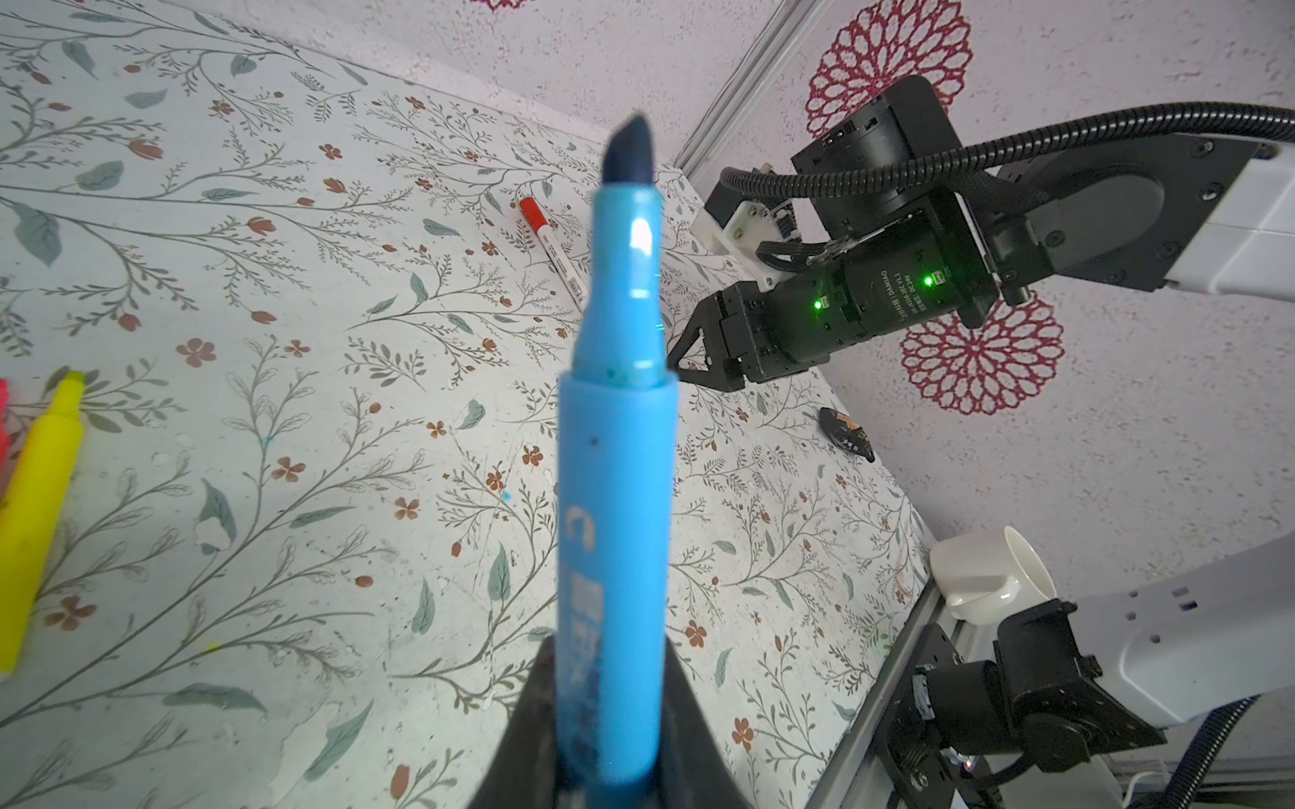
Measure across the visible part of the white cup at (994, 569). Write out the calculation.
Real size ≈ 11.5 cm
Edge pixels: (943, 593), (1034, 552)
Size in the image = √((1034 − 943)² + (593 − 552)²) = 100 px
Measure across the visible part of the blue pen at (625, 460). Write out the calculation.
Real size ≈ 1.4 cm
Edge pixels: (558, 460), (673, 461)
Size in the image = √((673 − 558)² + (461 − 460)²) = 115 px
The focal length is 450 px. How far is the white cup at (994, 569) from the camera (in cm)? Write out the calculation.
Distance from the camera = focal length × real size / size in the image = 450 × 11.5 / 100 = 51.8 cm
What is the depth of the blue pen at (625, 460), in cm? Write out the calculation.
Distance from the camera = focal length × real size / size in the image = 450 × 1.4 / 115 = 5.5 cm
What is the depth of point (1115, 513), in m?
0.530
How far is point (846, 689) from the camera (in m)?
0.382
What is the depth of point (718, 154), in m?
0.833
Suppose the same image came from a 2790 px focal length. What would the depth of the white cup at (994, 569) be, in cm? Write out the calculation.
Distance from the camera = focal length × real size / size in the image = 2790 × 11.5 / 100 = 320.9 cm
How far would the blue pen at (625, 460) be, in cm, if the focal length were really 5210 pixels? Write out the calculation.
Distance from the camera = focal length × real size / size in the image = 5210 × 1.4 / 115 = 63.4 cm
